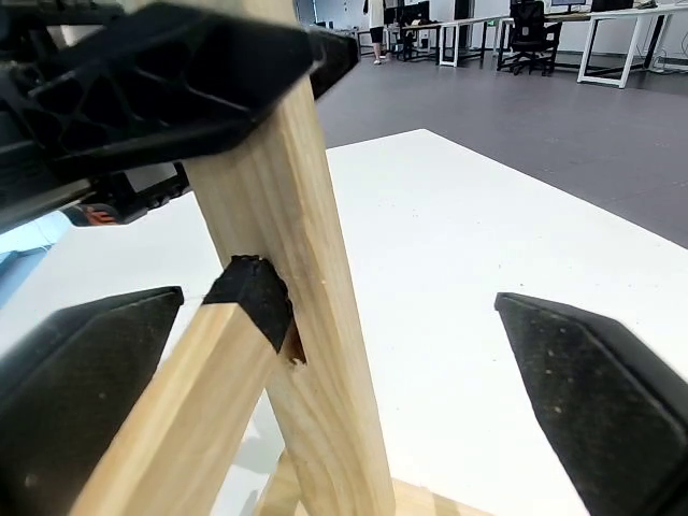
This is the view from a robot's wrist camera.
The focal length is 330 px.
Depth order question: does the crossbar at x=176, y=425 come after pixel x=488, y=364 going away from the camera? no
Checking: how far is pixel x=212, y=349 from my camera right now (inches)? 2.6 in
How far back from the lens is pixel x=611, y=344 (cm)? 6.5 cm
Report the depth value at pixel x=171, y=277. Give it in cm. 36.4 cm
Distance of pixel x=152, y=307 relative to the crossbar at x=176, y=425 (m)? 0.042 m
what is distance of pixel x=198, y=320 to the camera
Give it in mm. 71 mm
